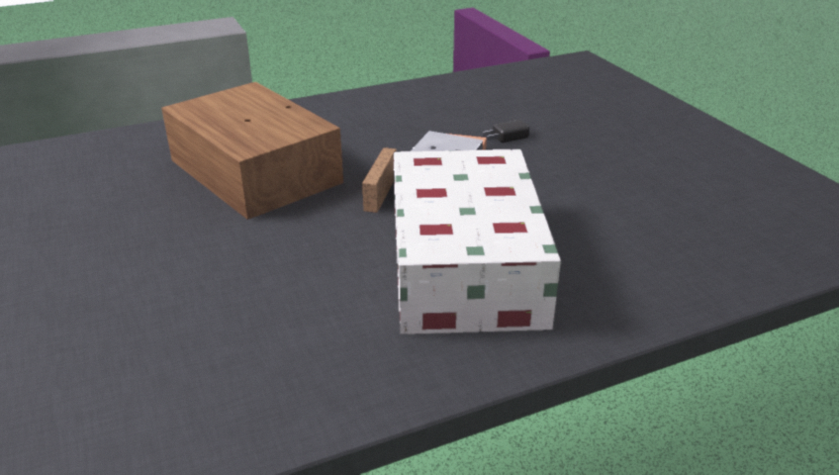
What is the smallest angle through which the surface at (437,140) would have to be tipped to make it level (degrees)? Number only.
0
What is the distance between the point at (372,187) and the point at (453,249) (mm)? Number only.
206
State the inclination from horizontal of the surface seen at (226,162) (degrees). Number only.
90
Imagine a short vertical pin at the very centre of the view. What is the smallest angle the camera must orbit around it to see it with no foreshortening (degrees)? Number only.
33
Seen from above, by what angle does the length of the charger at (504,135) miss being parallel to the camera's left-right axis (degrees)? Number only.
24
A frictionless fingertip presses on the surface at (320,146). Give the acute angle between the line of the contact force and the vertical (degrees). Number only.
90
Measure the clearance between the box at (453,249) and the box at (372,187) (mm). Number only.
19
